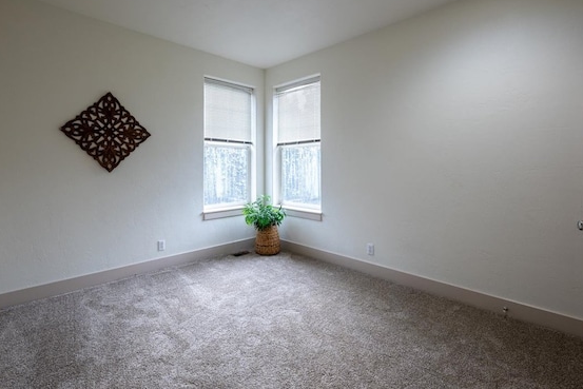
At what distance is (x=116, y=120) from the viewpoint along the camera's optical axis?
10.5 ft

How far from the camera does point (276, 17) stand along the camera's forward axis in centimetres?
307

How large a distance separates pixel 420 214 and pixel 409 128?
2.89 ft

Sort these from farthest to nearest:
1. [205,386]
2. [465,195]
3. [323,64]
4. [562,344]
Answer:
[323,64] → [465,195] → [562,344] → [205,386]

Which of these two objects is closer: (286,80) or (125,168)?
(125,168)

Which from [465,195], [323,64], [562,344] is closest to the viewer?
[562,344]

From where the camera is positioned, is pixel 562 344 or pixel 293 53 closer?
pixel 562 344

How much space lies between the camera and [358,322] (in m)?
2.49

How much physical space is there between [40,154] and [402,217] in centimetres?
359

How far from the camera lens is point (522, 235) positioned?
2581 mm

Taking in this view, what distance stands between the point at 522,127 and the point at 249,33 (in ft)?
9.06

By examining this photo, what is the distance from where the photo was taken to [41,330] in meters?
2.25

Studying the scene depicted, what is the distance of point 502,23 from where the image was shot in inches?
102

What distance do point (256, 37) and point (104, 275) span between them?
3.11 meters

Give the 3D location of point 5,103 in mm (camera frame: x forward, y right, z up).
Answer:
(2554, -2479, 786)

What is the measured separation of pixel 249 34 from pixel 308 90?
111cm

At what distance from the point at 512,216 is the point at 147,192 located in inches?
142

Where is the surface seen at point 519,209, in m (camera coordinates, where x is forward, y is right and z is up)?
(2.59, 1.84, -0.12)

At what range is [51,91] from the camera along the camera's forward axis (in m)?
2.78

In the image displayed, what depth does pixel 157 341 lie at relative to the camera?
7.11 feet

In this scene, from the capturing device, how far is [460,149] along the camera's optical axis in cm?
287

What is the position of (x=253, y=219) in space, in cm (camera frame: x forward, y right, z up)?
(416, -52, -34)

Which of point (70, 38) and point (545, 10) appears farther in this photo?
point (70, 38)
